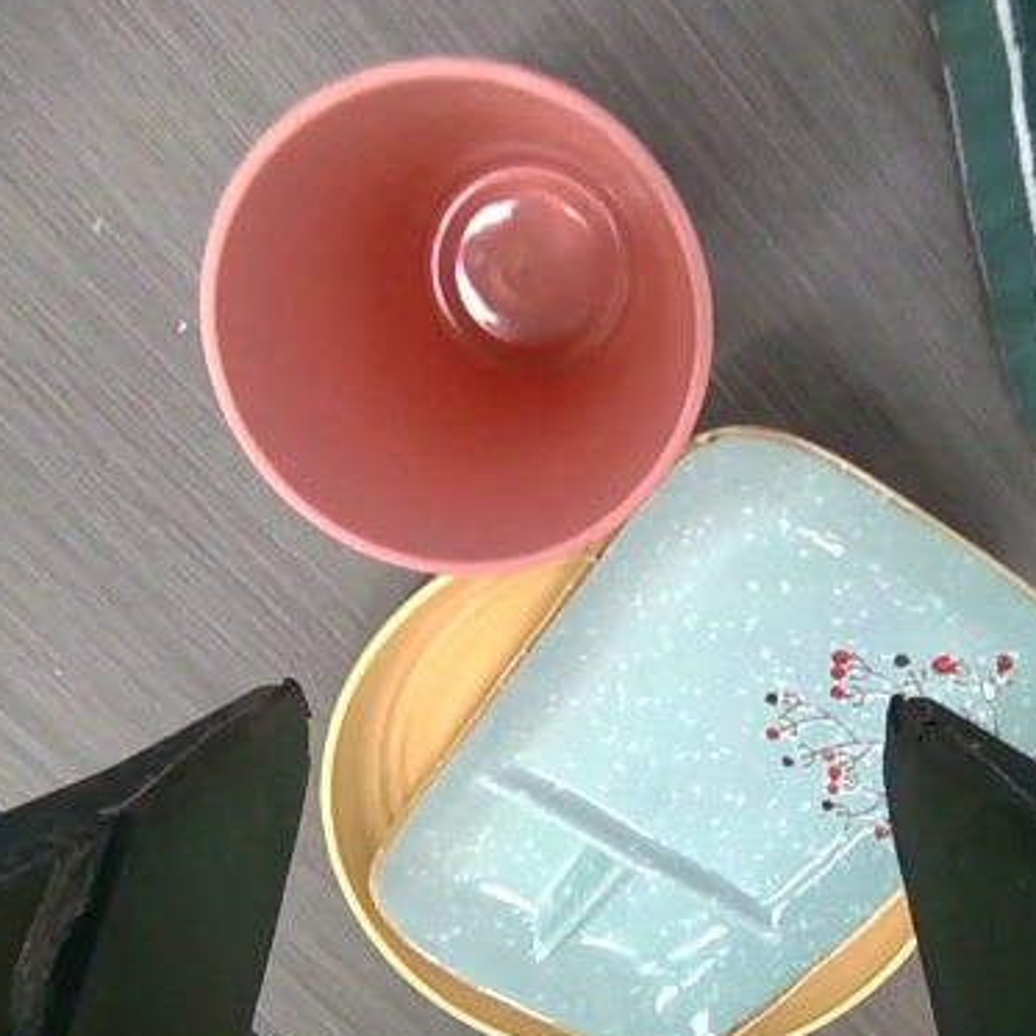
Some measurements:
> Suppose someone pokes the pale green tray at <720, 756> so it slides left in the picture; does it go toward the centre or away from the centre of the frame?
Toward the centre
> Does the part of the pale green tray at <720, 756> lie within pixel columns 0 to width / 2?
No
